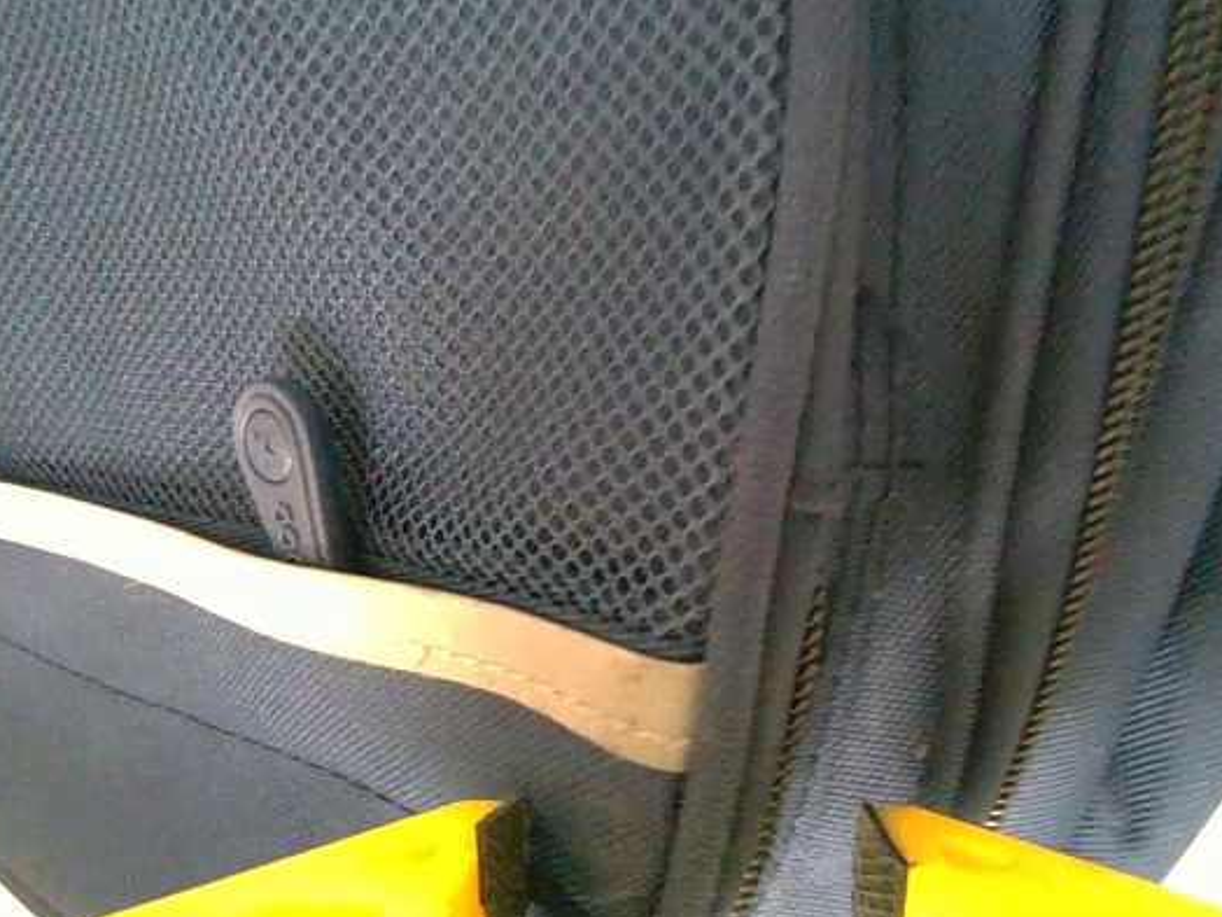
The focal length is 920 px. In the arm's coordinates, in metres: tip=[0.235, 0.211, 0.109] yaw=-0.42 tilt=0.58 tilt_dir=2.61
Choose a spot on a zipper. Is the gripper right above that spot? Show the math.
Zipper: pixel (1127, 428)
Spot straight below the gripper: (691, 848)
Offset right in the image ≈ 0.029 m
Offset up in the image ≈ 0.043 m
Image right, in the arm's axes = (cos(yaw), sin(yaw)) = (cos(-0.42), sin(-0.42)) = (0.913, -0.408)
Image up, in the arm's axes = (-sin(yaw), cos(yaw)) = (0.408, 0.913)
Move = offset right * image right + offset up * image up = 0.029 * (0.913, -0.408) + 0.043 * (0.408, 0.913) = (0.044, 0.027) m
New position = tip + move = (0.235, 0.211) + (0.044, 0.027) = (0.279, 0.238) m
Length of the move = sqrt(0.044^2 + 0.027^2) = 0.052 m
Lined up (within 0.02 m)? 0.052 >= 0.02, so no
